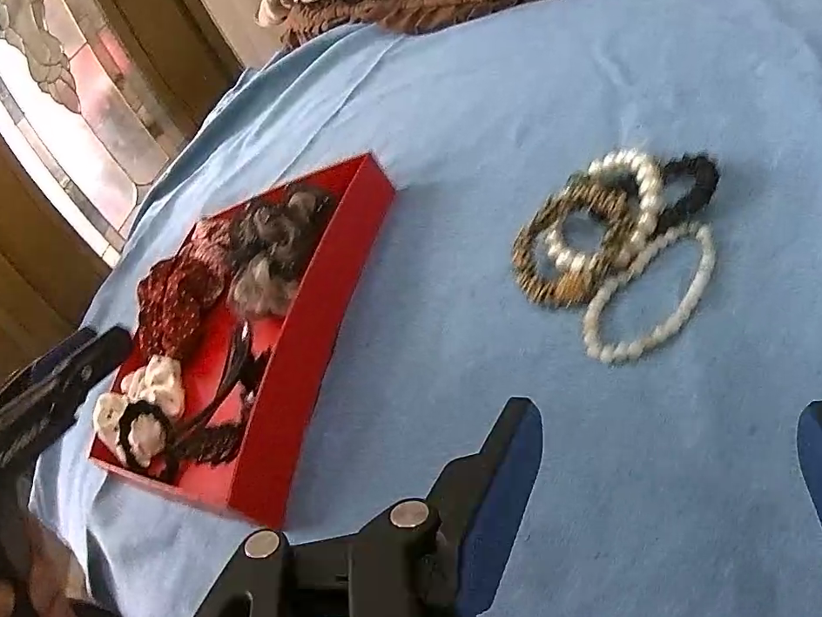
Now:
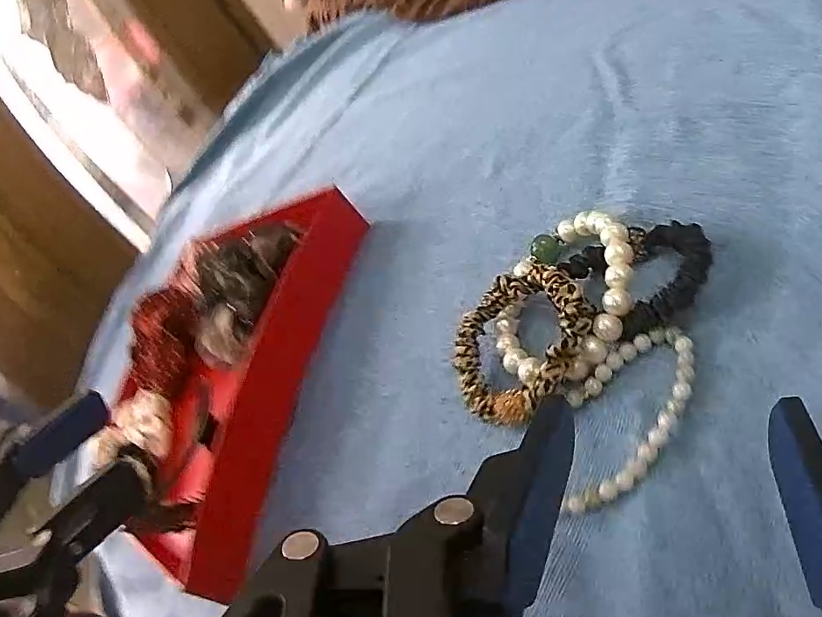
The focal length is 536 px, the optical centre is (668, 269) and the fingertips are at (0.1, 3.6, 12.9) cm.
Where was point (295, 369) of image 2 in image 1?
[336, 308]
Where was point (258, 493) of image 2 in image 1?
[301, 419]
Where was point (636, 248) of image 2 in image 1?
[661, 170]
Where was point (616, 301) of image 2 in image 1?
[651, 204]
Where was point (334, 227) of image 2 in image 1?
[369, 187]
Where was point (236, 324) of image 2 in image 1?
[274, 271]
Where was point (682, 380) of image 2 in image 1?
[708, 253]
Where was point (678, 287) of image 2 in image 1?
[694, 196]
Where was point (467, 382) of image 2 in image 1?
[526, 278]
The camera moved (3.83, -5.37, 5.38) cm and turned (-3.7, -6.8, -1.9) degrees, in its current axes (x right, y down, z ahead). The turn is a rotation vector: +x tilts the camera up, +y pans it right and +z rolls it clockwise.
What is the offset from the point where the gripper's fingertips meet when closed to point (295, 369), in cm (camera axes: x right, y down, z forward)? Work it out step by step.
Same point in image 1: (336, 308)
Lens distortion: too large to triangulate
Depth by eye ≈ 22.0 cm
Right of the camera ≈ -18.9 cm
Down from the camera ≈ 5.1 cm
From the fingertips = (right, down, depth) - fingertips = (-18.9, 5.1, 22.0) - (0.1, 3.6, 12.9) = (-19.0, 1.5, 9.1) cm
Between the fingers? no
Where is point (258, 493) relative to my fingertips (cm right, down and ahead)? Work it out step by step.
Same point in image 1: (301, 419)
Lens distortion: too large to triangulate
Depth by eye ≈ 18.1 cm
Right of the camera ≈ -19.4 cm
Down from the camera ≈ 10.6 cm
From the fingertips = (right, down, depth) - fingertips = (-19.4, 10.6, 18.1) - (0.1, 3.6, 12.9) = (-19.5, 7.0, 5.2) cm
Between the fingers? no
